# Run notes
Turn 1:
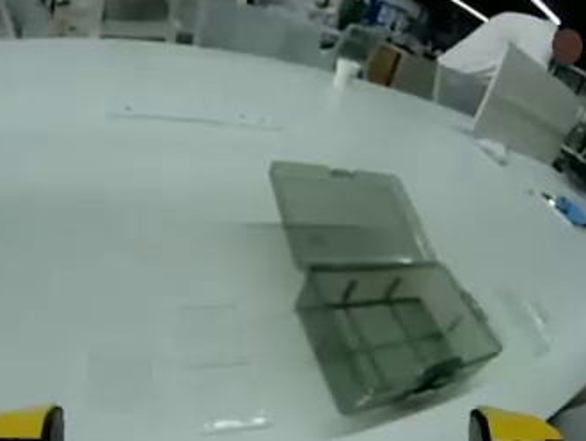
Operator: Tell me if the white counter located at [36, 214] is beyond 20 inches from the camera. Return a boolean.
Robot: false
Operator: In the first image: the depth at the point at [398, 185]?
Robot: around 17.0 inches
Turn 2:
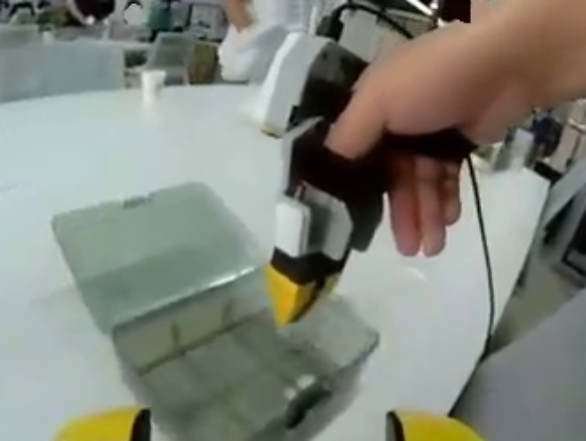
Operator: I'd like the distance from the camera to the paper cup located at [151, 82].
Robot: around 38.2 inches
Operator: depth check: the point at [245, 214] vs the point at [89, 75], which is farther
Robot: the point at [89, 75]
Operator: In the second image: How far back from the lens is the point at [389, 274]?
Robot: around 17.6 inches
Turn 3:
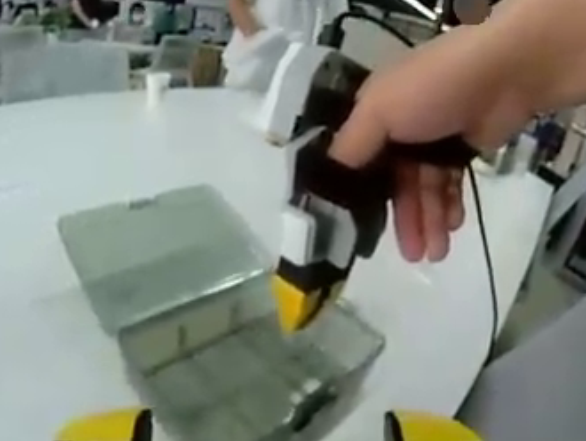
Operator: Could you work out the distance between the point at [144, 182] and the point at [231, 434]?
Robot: around 16.1 inches
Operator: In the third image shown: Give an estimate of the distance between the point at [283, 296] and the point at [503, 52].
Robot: around 7.5 inches
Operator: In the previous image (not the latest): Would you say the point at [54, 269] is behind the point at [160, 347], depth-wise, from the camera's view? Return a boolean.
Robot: true
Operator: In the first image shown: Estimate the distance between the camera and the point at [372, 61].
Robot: around 119.8 inches
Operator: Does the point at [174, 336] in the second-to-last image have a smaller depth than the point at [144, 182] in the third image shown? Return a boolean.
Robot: true
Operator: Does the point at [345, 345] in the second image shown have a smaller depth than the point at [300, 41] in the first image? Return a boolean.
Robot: true
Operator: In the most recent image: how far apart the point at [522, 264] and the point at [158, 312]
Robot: around 24.1 inches
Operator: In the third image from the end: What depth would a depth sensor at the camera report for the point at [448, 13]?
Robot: around 183.0 inches
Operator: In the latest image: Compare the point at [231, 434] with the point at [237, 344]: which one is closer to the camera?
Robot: the point at [231, 434]
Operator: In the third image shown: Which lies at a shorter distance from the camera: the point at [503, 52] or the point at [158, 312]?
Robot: the point at [503, 52]
